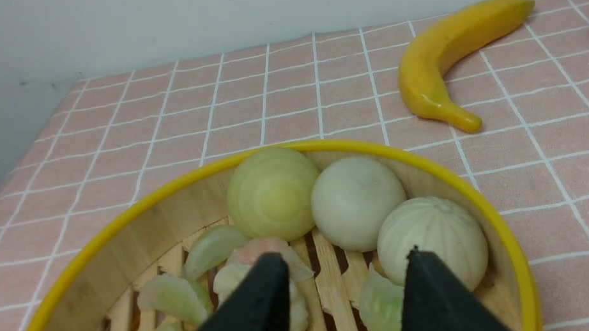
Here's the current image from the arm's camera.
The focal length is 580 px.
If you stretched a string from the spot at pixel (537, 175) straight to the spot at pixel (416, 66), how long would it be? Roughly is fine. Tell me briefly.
Roughly 0.13 m in a straight line.

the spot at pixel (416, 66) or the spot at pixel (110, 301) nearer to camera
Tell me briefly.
That would be the spot at pixel (110, 301).

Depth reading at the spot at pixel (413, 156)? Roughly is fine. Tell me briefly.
Estimated at 0.31 m.

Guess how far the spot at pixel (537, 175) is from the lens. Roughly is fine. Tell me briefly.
That's 0.35 m.

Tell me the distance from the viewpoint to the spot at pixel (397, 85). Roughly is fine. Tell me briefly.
Close to 0.47 m.

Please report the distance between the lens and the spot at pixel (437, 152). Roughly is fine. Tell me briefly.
I'd say 0.39 m.

